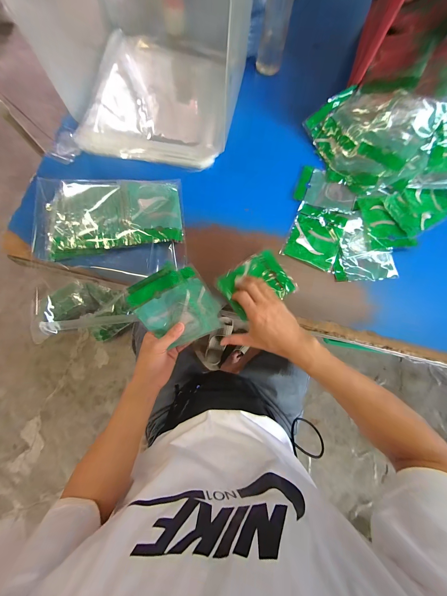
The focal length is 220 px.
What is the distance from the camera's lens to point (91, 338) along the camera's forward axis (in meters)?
1.095

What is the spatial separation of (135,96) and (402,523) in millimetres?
1043

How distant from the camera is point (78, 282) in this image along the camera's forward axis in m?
1.122

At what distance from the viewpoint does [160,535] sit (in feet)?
0.740

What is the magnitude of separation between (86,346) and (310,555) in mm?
1184

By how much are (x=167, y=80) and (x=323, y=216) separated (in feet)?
2.056

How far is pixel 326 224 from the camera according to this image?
47.3cm

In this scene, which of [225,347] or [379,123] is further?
[225,347]

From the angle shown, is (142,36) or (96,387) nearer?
(142,36)

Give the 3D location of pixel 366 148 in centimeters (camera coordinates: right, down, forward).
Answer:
(30.9, -32.2, 46.9)

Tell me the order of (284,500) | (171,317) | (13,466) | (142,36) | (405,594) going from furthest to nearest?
(13,466) > (142,36) > (171,317) > (284,500) > (405,594)

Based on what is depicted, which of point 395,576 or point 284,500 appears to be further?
point 284,500

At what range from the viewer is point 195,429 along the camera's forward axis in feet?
1.373

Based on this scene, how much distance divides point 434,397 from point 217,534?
1.377 metres

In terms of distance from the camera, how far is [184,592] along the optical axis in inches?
6.93

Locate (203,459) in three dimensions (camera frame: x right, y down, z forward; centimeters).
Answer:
(-3.2, 26.1, 35.3)

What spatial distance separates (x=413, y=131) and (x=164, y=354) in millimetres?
660

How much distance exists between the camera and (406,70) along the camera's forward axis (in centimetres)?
44.4

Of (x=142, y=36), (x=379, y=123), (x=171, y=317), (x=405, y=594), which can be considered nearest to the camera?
(x=405, y=594)

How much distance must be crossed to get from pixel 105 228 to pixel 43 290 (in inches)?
36.77

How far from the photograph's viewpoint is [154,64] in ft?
1.917

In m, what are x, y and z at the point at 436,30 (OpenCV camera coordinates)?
(0.435, -0.546, 0.443)

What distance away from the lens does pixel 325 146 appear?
0.510 m
